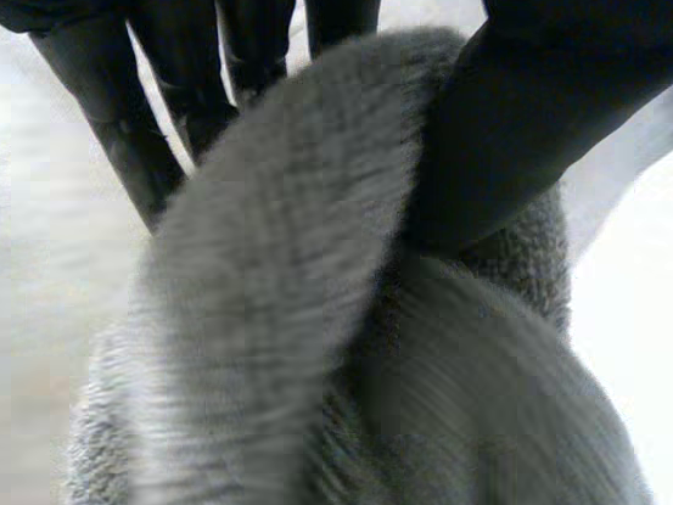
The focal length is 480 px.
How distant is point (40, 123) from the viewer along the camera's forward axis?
1.901ft

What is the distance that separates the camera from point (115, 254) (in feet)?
1.825

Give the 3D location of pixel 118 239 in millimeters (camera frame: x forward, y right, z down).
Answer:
(562, -260, -16)

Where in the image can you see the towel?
[335,369]

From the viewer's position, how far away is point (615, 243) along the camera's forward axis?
0.706 metres

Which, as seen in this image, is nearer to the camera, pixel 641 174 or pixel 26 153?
pixel 26 153

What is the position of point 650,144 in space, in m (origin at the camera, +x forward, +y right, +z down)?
(0.834, 0.539, -0.186)

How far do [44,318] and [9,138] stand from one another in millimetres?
228

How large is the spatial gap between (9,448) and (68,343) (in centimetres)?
11.6

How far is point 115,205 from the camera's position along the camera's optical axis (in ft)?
1.880

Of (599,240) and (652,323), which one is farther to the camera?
(599,240)

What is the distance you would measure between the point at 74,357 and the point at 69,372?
17 millimetres

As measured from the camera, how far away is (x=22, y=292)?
51.8cm

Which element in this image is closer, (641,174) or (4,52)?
(4,52)

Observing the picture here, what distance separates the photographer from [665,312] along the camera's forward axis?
47.5 cm

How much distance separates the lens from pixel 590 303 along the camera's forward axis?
0.623 metres

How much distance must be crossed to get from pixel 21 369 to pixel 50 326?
52 millimetres

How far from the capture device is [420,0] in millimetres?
799
